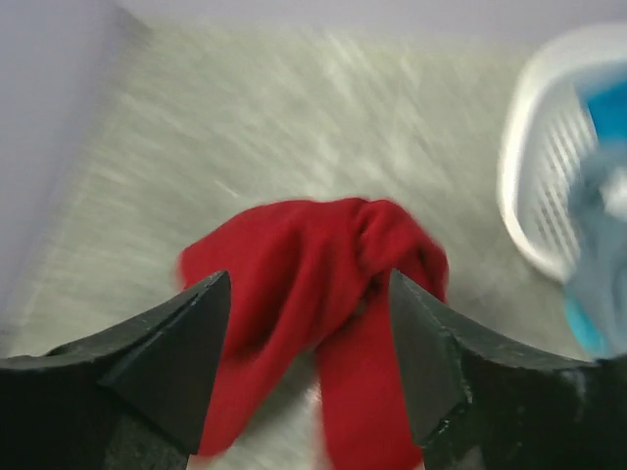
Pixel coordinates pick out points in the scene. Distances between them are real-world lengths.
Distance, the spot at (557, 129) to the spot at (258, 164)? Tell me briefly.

Estimated: 38.1 cm.

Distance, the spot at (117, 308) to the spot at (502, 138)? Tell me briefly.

Estimated: 59.0 cm.

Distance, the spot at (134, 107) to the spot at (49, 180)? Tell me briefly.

Estimated: 22.2 cm.

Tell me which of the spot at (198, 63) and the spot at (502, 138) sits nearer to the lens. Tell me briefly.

the spot at (502, 138)

